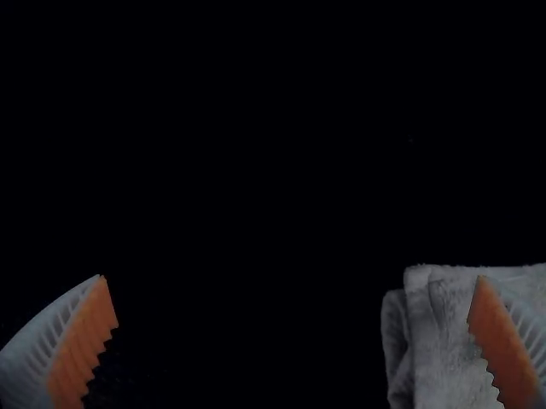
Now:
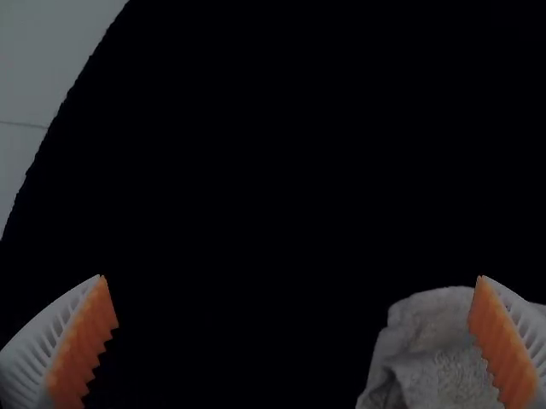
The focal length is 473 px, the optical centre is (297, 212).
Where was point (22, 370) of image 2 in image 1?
on the gripper
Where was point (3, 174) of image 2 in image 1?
out of view
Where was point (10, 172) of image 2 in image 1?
out of view
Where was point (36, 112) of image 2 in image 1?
out of view
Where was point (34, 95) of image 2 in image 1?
out of view
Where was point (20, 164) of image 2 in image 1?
out of view
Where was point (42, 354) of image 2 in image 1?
on the gripper
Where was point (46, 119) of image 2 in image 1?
out of view
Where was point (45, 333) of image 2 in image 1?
on the gripper
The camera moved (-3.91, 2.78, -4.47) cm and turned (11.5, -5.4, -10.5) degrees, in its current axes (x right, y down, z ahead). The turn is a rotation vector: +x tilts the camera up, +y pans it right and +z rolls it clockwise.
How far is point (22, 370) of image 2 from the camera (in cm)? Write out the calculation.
Match in image 1: it moves with the camera, so can't triangulate
Depth ≈ 8.2 cm
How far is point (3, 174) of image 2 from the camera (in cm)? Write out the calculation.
Match in image 1: out of view, so can't triangulate
Depth ≈ 27.8 cm
